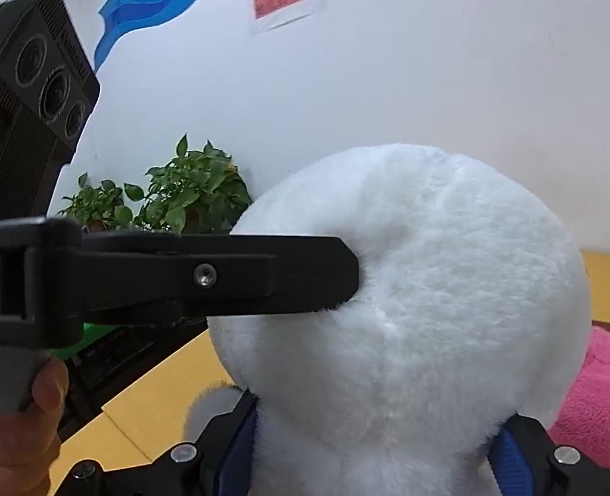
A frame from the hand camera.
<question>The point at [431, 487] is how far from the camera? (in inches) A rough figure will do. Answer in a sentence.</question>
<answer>Along the camera's viewing axis, the point at [431, 487] is 3 inches out.</answer>
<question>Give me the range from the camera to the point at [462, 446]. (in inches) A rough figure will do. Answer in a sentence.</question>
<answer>Along the camera's viewing axis, the point at [462, 446] is 3 inches out.</answer>
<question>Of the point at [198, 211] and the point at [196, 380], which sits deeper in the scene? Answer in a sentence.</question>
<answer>Comparing how far the point at [198, 211] and the point at [196, 380] are from the camera, the farther is the point at [198, 211].</answer>
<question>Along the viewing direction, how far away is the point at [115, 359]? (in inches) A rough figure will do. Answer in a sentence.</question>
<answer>The point at [115, 359] sits 45 inches from the camera.</answer>
